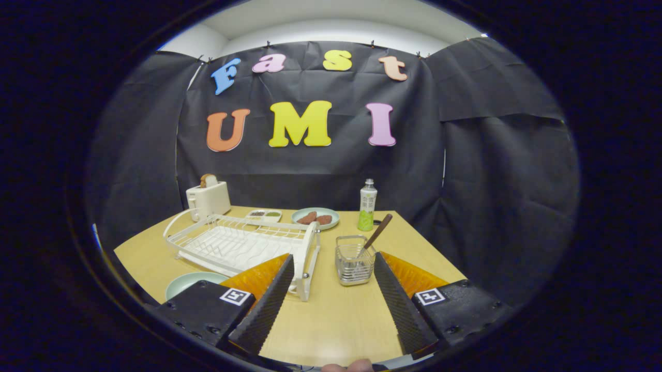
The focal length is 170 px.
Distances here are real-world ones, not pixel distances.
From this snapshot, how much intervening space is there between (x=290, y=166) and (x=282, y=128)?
0.852 ft

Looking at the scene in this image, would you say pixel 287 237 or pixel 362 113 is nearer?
pixel 287 237

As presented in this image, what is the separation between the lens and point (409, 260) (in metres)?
0.399

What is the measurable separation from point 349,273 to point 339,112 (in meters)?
0.921

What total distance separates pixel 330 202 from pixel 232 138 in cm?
74.5

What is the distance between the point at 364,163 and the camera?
939 millimetres

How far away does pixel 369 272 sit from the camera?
0.304 metres

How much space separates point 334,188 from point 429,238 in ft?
2.693

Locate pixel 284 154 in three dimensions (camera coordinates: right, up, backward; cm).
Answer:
(-28.9, 22.9, -88.6)

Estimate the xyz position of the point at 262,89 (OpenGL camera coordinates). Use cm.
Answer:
(-45.9, 72.0, -78.0)

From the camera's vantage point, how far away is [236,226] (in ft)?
1.810

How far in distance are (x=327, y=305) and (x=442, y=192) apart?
3.425ft

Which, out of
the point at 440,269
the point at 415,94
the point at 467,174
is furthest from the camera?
the point at 415,94

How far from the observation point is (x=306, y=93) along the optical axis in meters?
0.832

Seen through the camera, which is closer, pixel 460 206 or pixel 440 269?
pixel 440 269

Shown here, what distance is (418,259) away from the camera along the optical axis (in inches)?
15.73

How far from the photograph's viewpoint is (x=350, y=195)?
96.2 centimetres

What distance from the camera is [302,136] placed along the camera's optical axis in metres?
0.883

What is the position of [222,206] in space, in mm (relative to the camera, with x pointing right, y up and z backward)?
(-538, -91, -657)

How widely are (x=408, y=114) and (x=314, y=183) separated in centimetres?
78.9

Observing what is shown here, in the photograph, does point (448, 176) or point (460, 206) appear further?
point (448, 176)

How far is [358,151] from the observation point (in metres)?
0.924

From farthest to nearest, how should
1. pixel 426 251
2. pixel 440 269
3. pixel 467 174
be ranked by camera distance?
1. pixel 467 174
2. pixel 426 251
3. pixel 440 269
